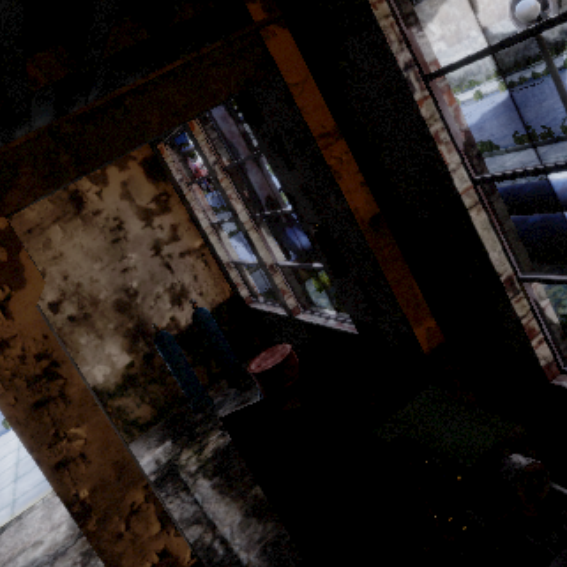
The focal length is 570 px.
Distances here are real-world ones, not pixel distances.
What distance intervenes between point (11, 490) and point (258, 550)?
283 inches

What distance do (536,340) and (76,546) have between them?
641 cm

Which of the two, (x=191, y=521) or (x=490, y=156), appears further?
(x=490, y=156)

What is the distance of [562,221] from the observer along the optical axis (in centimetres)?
635

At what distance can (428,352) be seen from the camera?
5.11 meters

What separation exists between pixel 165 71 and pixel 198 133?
3564mm

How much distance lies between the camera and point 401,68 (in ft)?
12.1

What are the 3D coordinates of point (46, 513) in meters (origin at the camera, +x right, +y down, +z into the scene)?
(-3.77, 3.59, 8.88)

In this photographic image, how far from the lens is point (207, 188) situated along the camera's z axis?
61.9m

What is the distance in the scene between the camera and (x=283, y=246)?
13.7 meters

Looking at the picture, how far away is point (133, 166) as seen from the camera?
31.2 ft

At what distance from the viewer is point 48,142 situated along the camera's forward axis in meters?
3.76

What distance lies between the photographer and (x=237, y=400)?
9253 millimetres

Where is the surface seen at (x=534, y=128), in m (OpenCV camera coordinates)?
(6.97, -4.45, 16.30)

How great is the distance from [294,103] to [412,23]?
1.14m

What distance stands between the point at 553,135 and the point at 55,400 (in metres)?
14.4

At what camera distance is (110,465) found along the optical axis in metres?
4.06

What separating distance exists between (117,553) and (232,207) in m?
4.82

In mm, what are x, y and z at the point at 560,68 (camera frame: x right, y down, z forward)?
(10755, -8548, 22632)
